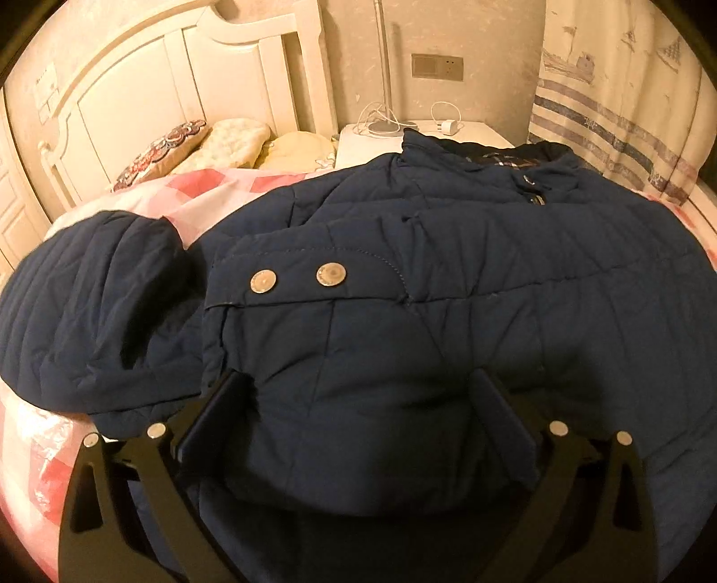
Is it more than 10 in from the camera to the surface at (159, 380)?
No
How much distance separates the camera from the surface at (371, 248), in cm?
Approx. 13.0 cm
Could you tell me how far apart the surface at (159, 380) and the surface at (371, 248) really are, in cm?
Approx. 12.5 cm
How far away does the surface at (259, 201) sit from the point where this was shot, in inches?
Approx. 8.0 in
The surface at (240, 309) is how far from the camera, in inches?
Approx. 4.7 in
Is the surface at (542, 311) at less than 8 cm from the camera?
No
